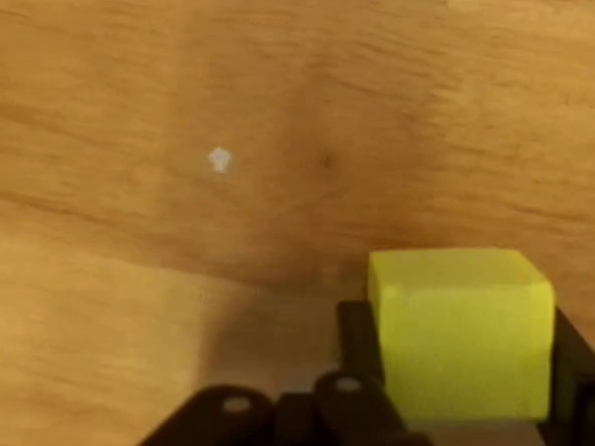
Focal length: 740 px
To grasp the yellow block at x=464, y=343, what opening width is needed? approximately 0.035 meters
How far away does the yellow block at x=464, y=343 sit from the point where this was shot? approximately 0.146 meters
